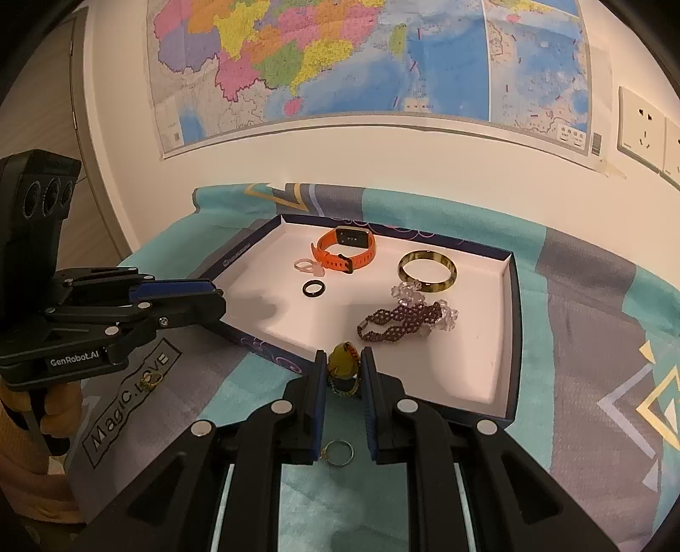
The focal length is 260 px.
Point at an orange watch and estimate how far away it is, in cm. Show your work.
Pixel: (352, 236)
Edges: (320, 263), (373, 234)
Size in the image = √((373 - 320)² + (263 - 234)²) = 60 px
True size ≈ 6.9 cm
Distance from the camera = focal length · true size / size in the image = 260 · 6.9 / 60 = 29.9 cm
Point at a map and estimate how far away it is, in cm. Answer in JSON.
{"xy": [244, 81], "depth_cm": 31.1}
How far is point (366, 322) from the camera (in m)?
0.218
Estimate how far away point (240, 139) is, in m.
0.400
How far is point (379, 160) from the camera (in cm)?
32.0
